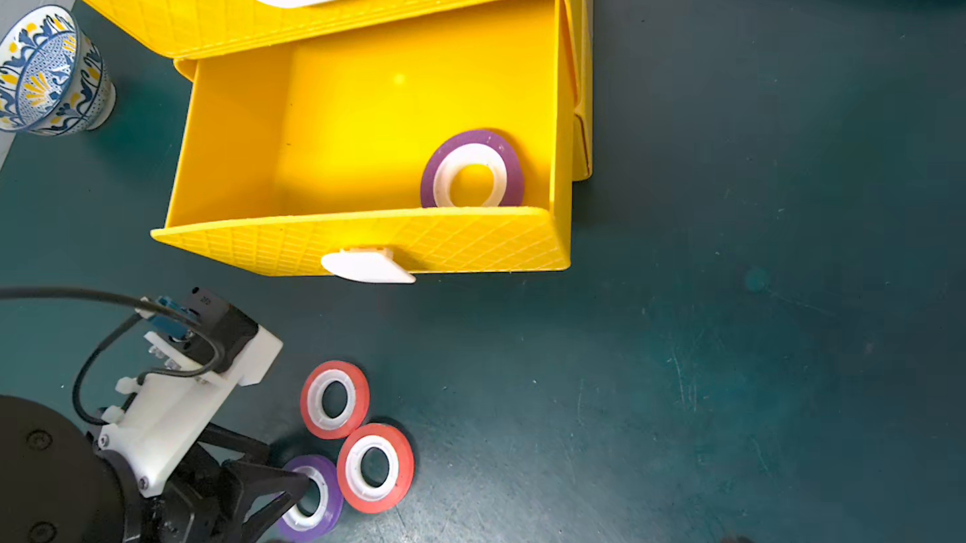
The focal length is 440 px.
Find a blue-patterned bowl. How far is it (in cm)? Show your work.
Position in the image: (43, 81)
Edges: (49, 5), (49, 135)
Span in pixels = 135 - 5 = 130 px
Real span: about 12.3 cm
Depth = focal length * real span / span in pixels = 440 * 12.3 / 130 = 41.6 cm
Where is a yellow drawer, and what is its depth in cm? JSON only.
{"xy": [321, 119], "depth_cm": 26.8}
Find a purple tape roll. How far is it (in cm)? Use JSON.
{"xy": [476, 147], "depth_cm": 23.0}
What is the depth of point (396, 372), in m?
0.318
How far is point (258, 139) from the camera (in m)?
0.257
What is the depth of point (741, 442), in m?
0.254
